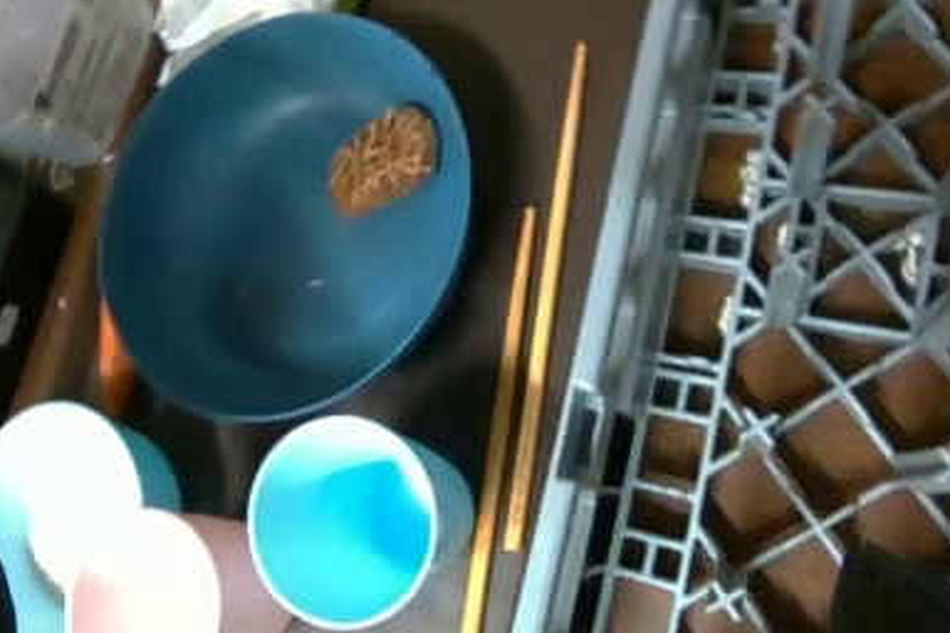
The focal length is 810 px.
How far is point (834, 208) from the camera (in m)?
0.325
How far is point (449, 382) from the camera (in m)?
0.379
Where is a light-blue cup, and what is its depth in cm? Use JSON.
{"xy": [362, 503], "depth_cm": 35.1}
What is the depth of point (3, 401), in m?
0.473
